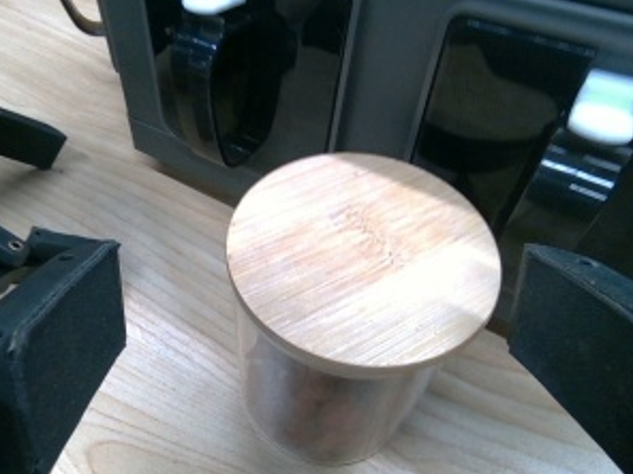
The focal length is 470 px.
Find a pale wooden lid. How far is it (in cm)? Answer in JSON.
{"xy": [362, 255], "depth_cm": 11.4}
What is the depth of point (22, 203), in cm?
24.2
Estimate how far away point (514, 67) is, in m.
0.116
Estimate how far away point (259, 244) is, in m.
0.117
